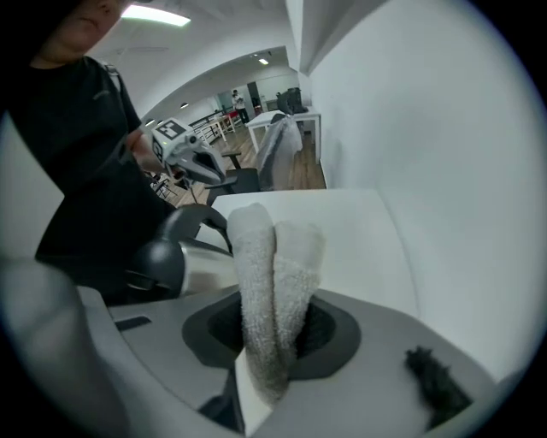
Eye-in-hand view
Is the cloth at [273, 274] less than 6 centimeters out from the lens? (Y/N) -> N.
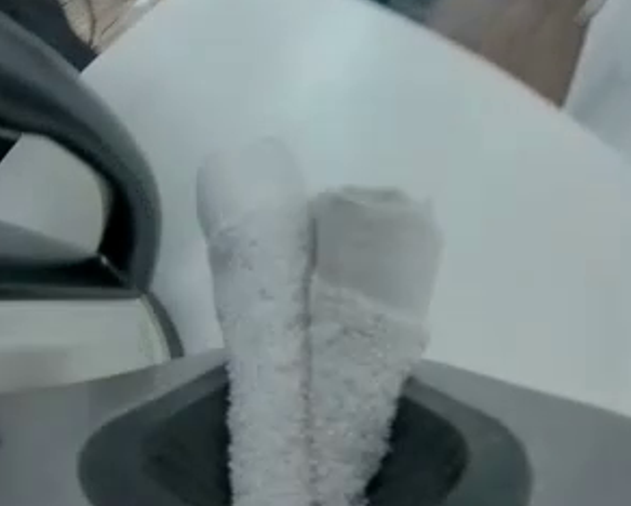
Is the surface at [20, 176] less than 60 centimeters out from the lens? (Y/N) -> Y.
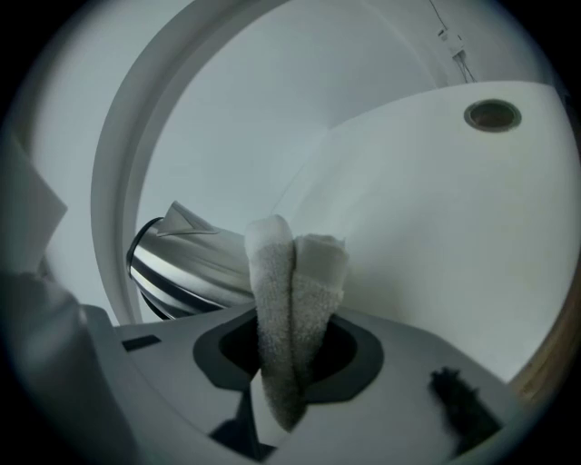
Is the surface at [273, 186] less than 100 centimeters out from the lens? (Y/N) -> Y.
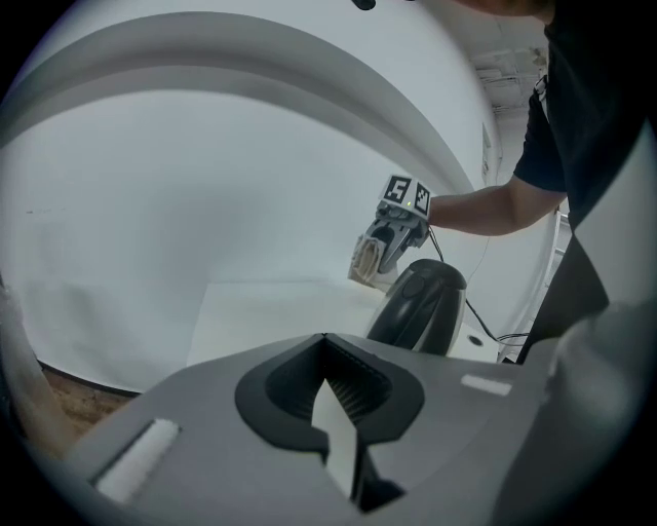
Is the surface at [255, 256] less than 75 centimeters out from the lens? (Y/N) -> Y.
